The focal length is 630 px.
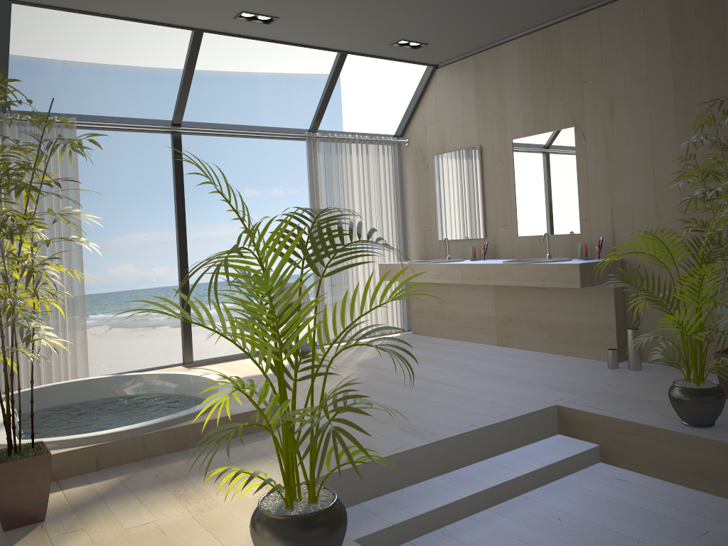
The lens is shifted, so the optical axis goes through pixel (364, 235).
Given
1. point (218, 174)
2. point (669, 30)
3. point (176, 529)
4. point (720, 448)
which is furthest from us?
point (218, 174)

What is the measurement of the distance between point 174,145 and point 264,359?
3.82m

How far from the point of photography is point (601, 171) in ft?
16.1

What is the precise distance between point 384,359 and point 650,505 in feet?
8.93

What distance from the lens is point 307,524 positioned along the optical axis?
182 centimetres

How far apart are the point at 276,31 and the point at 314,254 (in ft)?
11.7

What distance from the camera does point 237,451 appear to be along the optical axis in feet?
10.3

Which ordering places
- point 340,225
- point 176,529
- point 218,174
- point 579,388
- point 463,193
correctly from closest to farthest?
point 340,225, point 176,529, point 579,388, point 463,193, point 218,174

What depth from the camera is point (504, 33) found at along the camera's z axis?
18.0ft

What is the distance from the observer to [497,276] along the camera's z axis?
5126 mm

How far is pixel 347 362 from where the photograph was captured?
210 inches

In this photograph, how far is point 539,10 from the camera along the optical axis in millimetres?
4953

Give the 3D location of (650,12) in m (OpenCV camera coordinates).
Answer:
(2.06, -1.60, 4.53)

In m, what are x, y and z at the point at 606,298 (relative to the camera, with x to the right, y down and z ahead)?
(1.83, 0.48, 4.77)

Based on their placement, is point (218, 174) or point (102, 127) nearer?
point (102, 127)

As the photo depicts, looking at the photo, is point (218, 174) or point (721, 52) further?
point (218, 174)

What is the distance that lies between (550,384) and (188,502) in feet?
8.35

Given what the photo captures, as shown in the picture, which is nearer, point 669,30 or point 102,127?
point 669,30

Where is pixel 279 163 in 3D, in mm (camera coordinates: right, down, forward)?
(-2227, -1871, 16496)

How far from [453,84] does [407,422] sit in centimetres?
376

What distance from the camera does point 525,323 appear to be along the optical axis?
542 centimetres

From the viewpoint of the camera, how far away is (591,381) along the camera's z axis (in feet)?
13.8

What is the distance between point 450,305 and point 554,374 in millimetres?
1813
